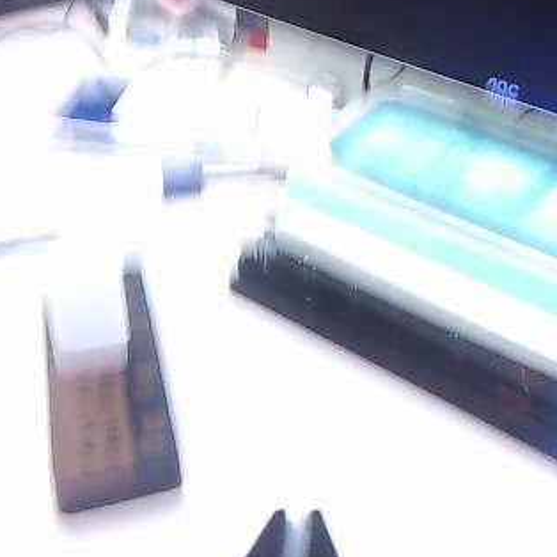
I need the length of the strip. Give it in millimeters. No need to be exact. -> 126mm
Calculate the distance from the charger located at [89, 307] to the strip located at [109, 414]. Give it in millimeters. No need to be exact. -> 67mm
